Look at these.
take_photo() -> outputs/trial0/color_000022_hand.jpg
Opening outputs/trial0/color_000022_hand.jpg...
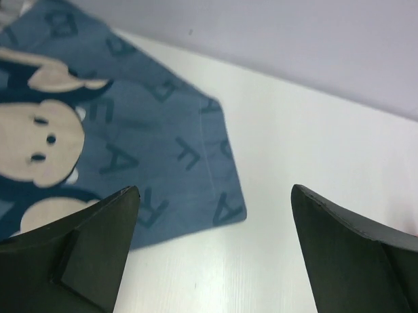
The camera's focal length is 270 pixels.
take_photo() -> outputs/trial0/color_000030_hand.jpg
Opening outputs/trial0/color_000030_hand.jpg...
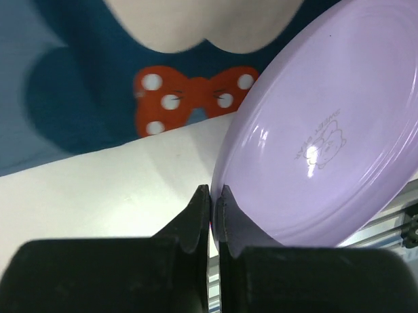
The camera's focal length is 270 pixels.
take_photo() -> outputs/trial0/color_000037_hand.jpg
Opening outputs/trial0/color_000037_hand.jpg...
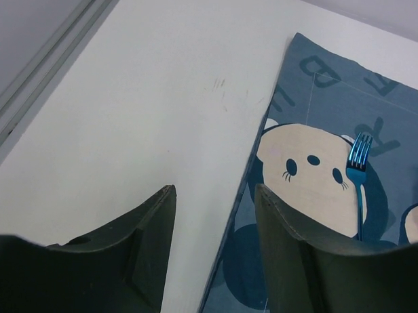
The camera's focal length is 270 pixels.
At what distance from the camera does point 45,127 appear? 26cm
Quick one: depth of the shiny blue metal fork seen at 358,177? 30cm
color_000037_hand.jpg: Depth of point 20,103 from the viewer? 28cm
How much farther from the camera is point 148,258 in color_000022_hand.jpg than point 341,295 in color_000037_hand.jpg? 36cm
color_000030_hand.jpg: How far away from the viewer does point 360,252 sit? 3cm
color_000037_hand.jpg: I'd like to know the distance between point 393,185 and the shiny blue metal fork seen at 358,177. 5cm
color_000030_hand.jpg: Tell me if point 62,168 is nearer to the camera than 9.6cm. no
